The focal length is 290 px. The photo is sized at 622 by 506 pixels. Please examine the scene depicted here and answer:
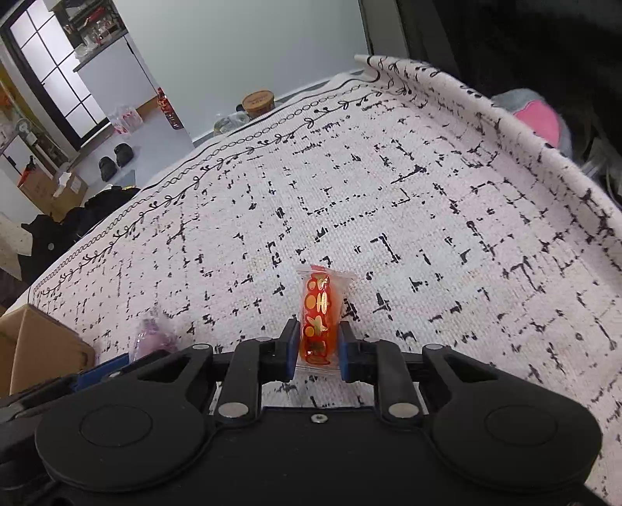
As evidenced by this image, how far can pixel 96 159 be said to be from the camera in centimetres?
170.3

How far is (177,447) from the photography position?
0.134 ft

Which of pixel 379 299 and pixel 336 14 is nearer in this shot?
pixel 379 299

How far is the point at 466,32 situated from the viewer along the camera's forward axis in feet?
0.566

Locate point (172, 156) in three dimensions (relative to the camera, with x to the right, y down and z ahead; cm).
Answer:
(-73.6, -49.7, 125.1)

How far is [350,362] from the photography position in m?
0.091

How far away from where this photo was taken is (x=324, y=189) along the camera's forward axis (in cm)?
22.5

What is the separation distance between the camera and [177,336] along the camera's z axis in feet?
0.653

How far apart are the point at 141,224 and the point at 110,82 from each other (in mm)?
2248

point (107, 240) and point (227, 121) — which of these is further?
point (227, 121)

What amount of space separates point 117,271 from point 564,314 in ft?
1.309

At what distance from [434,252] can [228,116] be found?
3.628 ft

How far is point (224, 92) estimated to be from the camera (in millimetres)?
1037

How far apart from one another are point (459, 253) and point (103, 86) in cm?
254.2

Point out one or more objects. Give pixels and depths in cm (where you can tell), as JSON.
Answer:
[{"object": "purple snack pack", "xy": [149, 338]}, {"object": "orange candy", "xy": [319, 317], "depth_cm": 13.8}]

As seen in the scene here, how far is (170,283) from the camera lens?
0.752 feet

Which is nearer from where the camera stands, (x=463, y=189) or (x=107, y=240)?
(x=463, y=189)

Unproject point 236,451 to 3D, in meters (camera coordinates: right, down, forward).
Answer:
(-0.016, 0.037, 0.044)
